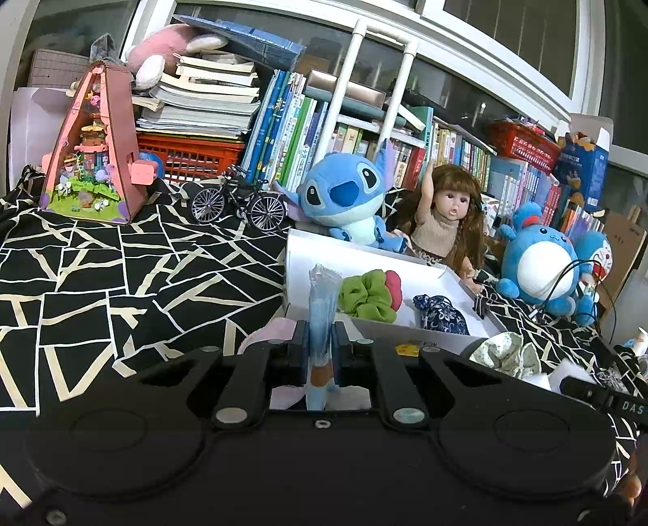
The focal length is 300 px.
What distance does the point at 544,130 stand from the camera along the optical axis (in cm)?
75.1

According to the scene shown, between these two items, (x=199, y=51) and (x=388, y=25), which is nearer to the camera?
(x=199, y=51)

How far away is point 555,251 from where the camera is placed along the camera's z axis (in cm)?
51.3

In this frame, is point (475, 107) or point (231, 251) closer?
point (231, 251)

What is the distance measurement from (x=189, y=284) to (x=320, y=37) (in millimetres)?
719

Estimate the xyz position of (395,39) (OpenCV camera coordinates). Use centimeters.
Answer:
(14.8, -43.7, 48.3)

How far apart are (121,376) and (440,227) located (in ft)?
1.804

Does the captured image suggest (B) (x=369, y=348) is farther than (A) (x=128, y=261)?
No

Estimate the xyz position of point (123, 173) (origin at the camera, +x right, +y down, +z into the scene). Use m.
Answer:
(-0.294, -0.120, 0.365)

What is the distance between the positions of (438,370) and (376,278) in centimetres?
25.5

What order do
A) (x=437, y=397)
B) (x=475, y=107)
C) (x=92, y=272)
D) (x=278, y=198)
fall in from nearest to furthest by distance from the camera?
(x=437, y=397), (x=92, y=272), (x=278, y=198), (x=475, y=107)

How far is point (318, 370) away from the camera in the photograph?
127 mm

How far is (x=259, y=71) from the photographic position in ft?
1.598

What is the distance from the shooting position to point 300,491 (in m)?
0.039

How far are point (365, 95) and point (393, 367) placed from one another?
594mm

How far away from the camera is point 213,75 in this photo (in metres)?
0.458

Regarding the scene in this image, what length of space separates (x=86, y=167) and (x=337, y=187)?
15.86 inches

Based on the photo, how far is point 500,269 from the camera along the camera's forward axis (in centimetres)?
62.2

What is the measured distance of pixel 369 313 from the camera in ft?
0.996

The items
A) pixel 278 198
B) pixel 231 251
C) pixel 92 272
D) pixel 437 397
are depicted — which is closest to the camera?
pixel 437 397

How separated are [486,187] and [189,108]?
0.706 metres

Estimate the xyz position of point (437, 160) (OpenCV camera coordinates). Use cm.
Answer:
(27.1, -22.4, 65.2)

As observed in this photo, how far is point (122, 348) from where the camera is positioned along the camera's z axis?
19.4 centimetres
